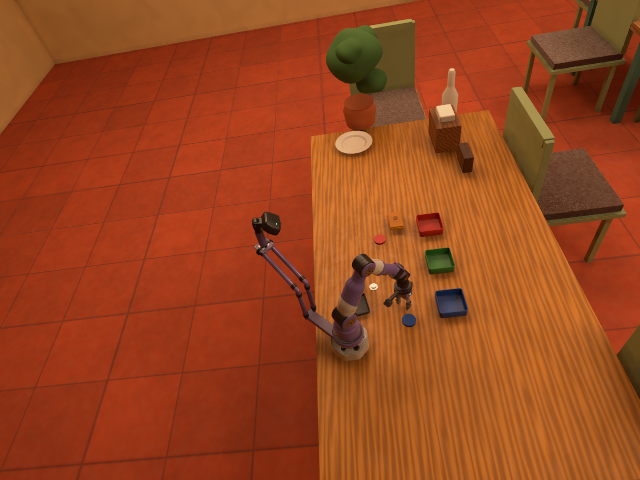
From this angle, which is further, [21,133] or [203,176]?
[21,133]

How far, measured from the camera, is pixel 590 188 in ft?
8.031

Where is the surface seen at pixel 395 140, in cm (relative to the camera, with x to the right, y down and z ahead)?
(44.1, -58.2, 256.6)

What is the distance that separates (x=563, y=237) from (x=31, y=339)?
3.642m

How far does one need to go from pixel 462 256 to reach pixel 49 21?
20.795 feet

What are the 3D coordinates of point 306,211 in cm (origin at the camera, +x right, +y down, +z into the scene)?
(-10.5, -22.2, 341.5)

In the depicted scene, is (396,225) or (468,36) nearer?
(396,225)

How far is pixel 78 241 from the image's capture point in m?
3.597

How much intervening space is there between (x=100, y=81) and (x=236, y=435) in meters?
4.992

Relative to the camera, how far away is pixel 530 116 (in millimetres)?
2153

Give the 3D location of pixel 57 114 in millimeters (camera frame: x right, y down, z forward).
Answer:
(-3073, -1469, 5136)

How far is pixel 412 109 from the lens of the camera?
3.212 metres

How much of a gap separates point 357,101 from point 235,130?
201.7 cm

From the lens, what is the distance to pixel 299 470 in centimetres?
219.6

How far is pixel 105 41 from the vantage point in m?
5.940

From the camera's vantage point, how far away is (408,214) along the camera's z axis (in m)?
2.163

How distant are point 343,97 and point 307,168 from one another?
1106 millimetres

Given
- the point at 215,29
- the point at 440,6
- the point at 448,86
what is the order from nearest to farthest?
the point at 448,86 → the point at 440,6 → the point at 215,29

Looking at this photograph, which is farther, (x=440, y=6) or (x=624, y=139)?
(x=440, y=6)

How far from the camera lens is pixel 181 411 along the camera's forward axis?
2.496 m

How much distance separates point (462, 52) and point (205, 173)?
116.99 inches

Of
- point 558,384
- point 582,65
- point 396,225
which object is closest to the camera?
point 558,384

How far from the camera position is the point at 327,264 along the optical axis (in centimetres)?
203.4
